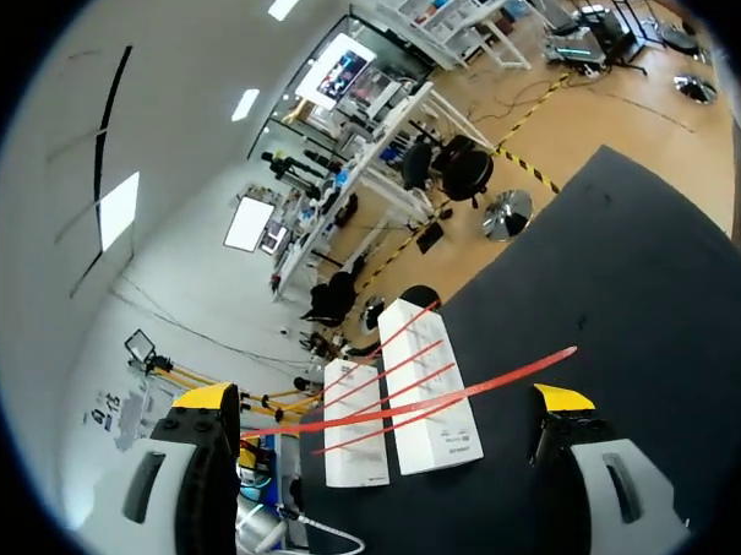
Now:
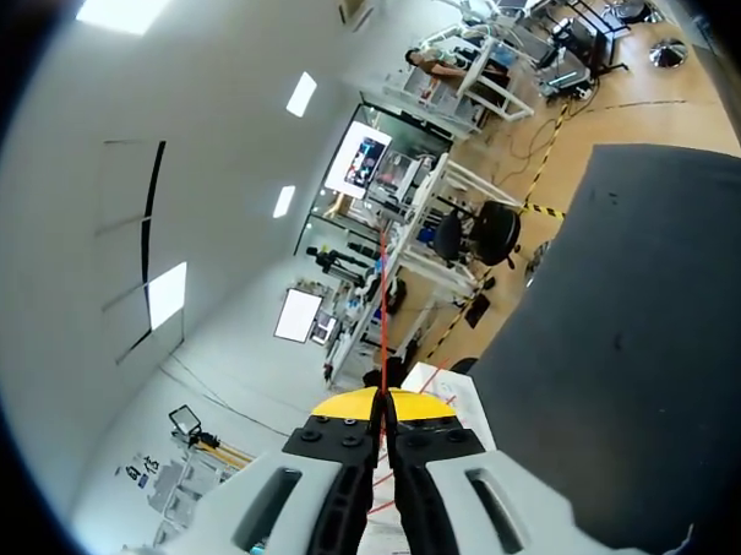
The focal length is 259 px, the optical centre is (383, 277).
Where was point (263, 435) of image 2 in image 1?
[214, 351]
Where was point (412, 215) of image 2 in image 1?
[381, 134]
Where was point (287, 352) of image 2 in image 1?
[236, 263]
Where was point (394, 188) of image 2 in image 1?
[367, 104]
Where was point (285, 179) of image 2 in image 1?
[250, 81]
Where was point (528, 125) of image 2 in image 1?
[520, 77]
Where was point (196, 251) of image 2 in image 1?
[150, 160]
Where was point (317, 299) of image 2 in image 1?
[269, 207]
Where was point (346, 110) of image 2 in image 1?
[329, 19]
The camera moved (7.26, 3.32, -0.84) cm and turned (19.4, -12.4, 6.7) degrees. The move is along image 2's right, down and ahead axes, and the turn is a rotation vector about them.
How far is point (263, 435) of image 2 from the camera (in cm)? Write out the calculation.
In image 1: (214, 351)
Lens distortion: too large to triangulate
Depth by eye ≈ 209.4 cm
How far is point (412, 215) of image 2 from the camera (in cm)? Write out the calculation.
In image 1: (381, 134)
Lens distortion: too large to triangulate
Depth by eye ≈ 176.0 cm
